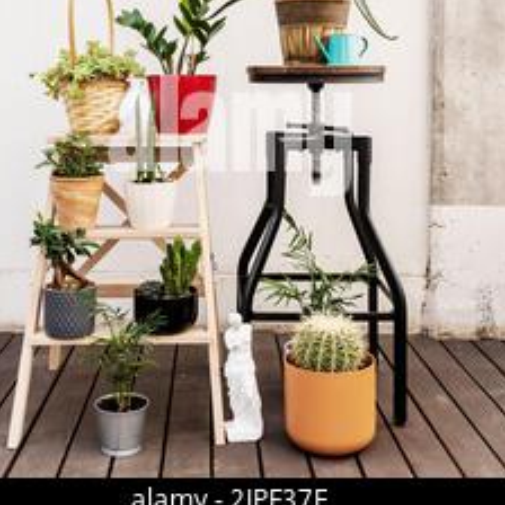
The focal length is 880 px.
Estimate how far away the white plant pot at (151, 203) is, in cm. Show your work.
Edges: (126, 206), (175, 206)
Physical size ≈ 13.3 cm
Apparent size = 175 − 126 = 49 px
Depth = focal length × physical size / apparent size = 880 × 13.3 / 49 = 238.9 cm
